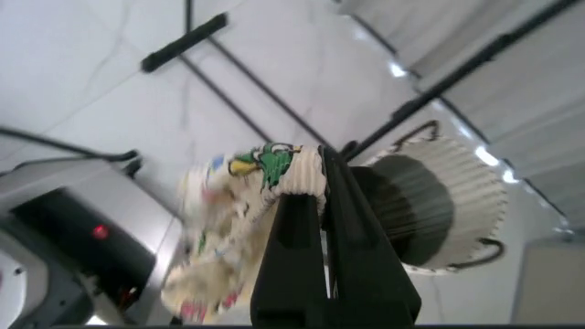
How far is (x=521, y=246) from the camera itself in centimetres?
136.4

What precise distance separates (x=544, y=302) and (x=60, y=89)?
189.8 cm

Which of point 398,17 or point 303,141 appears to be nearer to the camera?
point 303,141

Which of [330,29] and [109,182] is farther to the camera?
[330,29]

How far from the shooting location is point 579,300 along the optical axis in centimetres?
107.8

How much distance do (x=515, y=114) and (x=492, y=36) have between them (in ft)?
1.415

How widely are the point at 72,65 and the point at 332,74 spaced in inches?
37.57

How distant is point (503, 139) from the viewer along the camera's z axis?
139.5cm

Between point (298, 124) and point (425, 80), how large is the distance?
2.281ft

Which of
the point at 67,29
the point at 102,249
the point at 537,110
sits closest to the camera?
the point at 102,249

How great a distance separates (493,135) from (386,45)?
69.4 centimetres

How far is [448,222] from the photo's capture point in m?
0.885

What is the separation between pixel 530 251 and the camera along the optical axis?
1334 millimetres

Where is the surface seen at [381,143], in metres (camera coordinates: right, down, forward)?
(0.396, -0.091, 1.275)

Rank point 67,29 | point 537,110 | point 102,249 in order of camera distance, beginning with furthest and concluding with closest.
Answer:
point 537,110 > point 67,29 > point 102,249

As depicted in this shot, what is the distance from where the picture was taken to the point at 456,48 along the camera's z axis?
122.7 cm

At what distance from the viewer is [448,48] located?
1259 mm

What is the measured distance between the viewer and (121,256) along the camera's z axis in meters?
0.613

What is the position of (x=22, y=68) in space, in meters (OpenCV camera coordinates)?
(-0.799, -0.290, 0.874)

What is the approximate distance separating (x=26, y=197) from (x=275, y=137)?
2.381 feet

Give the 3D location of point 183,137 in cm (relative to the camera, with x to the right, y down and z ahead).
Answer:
(-35.8, -9.3, 99.1)

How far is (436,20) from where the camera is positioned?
125.7 cm

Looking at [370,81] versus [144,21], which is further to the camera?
[370,81]
